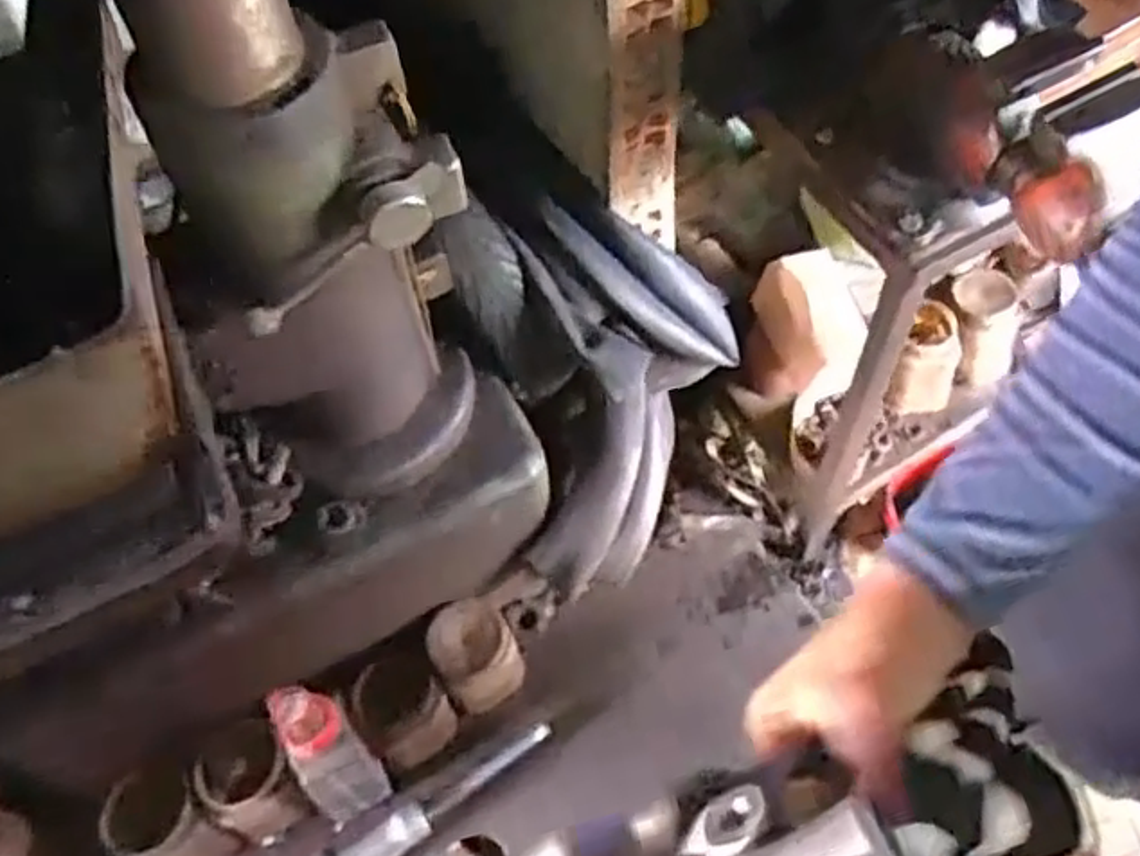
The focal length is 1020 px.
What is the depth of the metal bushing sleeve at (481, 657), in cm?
123.8
